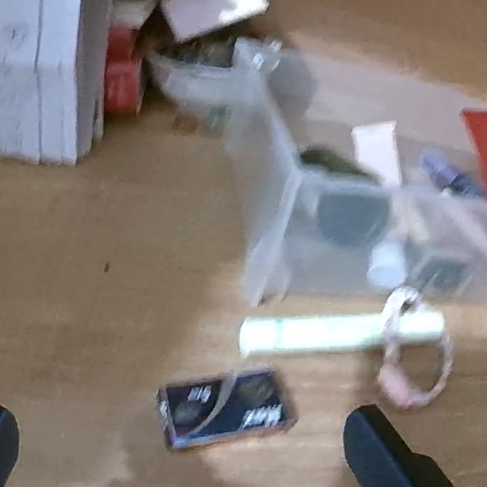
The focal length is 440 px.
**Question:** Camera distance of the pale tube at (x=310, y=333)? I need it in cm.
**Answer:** Its depth is about 18.7cm.

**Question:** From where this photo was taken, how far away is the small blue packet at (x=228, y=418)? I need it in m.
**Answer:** 0.164m from the camera.

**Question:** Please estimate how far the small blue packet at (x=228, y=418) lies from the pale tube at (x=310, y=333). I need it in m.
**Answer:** About 0.055m apart.

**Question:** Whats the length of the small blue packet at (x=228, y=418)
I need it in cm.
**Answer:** Roughly 5.4cm at its longest.

